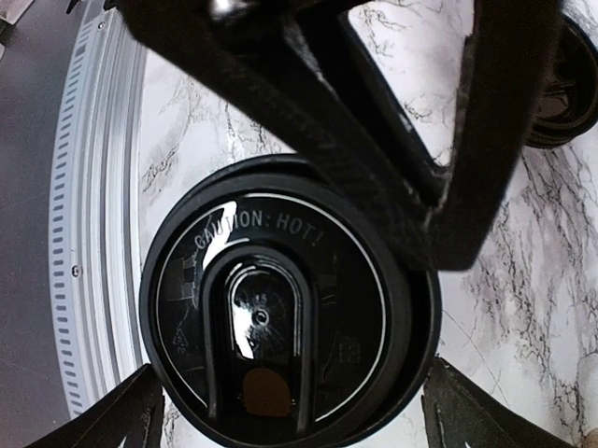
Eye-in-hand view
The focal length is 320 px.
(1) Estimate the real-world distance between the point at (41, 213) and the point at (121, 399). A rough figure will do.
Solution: Roughly 29cm.
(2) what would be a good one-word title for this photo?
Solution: lid
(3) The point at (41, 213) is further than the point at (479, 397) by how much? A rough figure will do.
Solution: Roughly 20cm.
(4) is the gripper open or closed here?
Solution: it looks open
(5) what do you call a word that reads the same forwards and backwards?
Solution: it's called a palindrome.
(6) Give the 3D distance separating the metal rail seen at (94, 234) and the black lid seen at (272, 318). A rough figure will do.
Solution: Roughly 23cm.
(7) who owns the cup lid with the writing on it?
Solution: i can't tell who owns it from the photo.
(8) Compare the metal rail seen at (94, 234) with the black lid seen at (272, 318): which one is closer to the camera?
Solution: The black lid.
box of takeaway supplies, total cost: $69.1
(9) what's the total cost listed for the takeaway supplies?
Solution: the total cost listed is $69.1.
